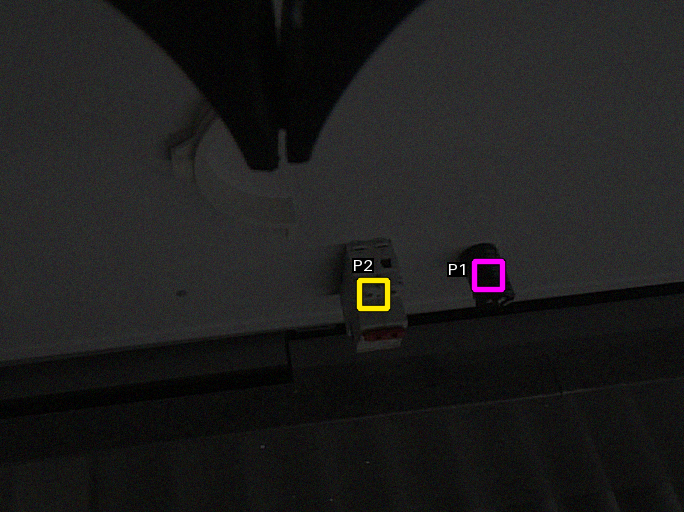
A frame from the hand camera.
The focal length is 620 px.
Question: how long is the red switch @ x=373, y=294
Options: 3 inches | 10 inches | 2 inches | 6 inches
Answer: 3 inches

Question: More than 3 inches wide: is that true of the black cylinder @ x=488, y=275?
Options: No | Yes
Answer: No

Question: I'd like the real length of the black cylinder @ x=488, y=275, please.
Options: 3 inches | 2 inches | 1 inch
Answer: 2 inches

